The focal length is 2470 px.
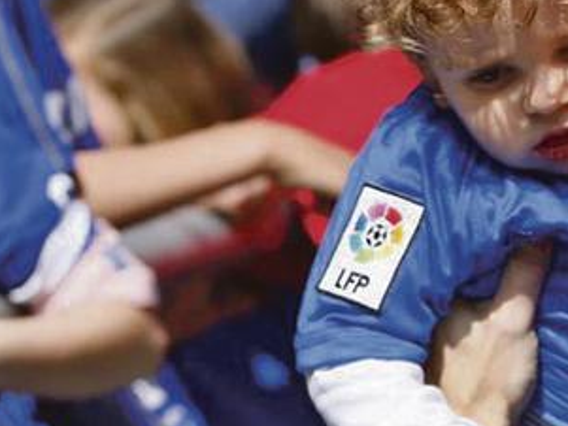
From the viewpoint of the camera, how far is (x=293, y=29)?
455cm

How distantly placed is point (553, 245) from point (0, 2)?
1.41 meters

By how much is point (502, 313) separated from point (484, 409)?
9 centimetres

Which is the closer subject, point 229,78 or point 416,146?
point 416,146

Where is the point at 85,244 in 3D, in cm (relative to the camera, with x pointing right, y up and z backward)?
(-25, -4, -308)

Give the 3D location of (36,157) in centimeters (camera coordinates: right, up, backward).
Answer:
(-31, 7, -313)

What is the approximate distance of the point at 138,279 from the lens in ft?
10.1

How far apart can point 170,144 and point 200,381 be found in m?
0.56

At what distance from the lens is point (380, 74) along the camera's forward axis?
358 cm

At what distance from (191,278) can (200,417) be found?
1.16ft

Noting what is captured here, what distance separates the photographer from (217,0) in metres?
4.61

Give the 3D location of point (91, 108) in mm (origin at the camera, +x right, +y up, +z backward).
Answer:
(-307, 167, -3940)

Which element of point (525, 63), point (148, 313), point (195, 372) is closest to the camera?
point (525, 63)

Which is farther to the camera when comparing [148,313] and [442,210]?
[148,313]

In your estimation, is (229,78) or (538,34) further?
(229,78)

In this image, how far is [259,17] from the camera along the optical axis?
15.1 feet

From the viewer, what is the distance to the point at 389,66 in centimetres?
355

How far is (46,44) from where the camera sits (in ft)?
11.9

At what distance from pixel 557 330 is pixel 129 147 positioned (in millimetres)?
1574

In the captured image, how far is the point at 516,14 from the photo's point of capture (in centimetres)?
216

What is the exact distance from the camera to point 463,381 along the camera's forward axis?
2241 millimetres

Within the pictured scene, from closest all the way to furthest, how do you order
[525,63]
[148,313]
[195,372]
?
1. [525,63]
2. [148,313]
3. [195,372]

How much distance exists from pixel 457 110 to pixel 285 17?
7.72 ft
